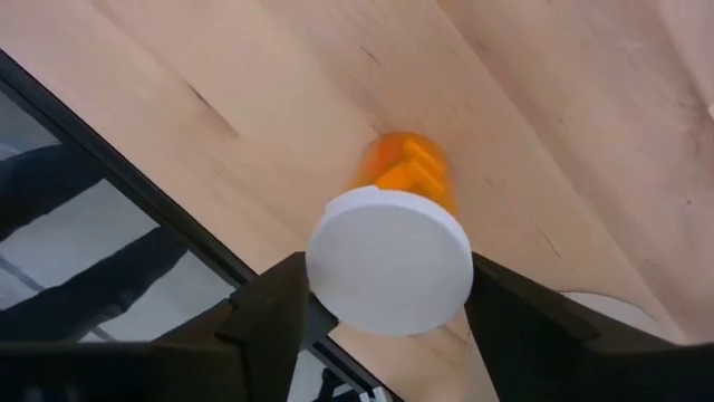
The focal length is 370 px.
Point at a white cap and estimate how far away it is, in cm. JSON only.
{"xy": [391, 267], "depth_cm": 9.3}
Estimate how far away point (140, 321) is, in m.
0.235
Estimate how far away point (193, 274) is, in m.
0.204
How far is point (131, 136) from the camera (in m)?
0.171
